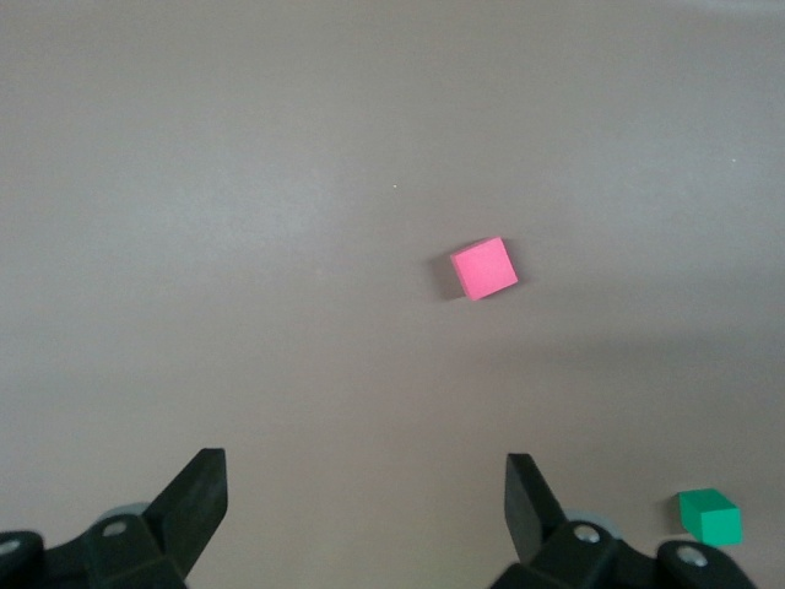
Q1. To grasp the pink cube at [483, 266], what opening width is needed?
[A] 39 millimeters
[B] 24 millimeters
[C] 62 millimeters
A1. [C] 62 millimeters

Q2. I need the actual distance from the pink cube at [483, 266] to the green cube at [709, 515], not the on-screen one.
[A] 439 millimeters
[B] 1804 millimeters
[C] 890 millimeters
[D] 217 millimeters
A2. [A] 439 millimeters

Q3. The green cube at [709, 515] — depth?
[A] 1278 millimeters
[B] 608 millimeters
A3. [B] 608 millimeters

